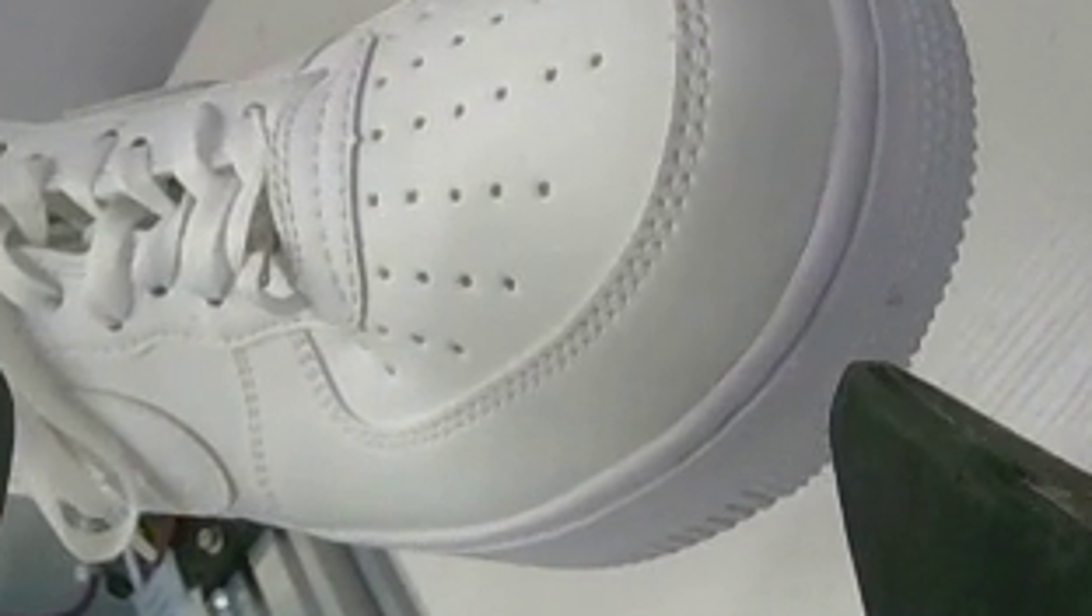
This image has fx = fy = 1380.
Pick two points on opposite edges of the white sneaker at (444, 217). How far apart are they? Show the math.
Actual size ≈ 8.7 cm
Endpoints: (380, 19), (555, 562)
Size in the image = √((555 - 380)² + (562 - 19)²) = 571 px
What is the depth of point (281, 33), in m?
0.792
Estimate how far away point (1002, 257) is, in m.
0.399
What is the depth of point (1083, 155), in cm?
38.8
